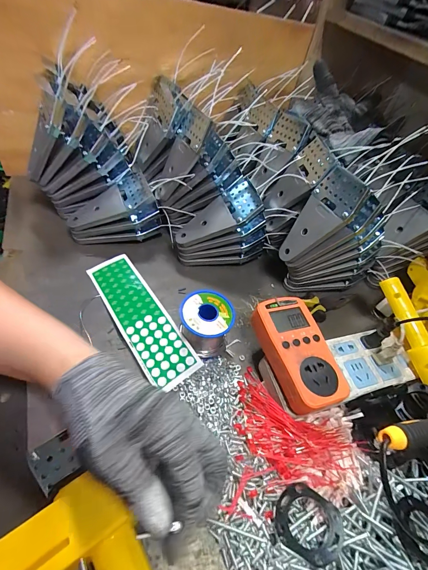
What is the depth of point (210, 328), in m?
0.333
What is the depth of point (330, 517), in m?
0.256
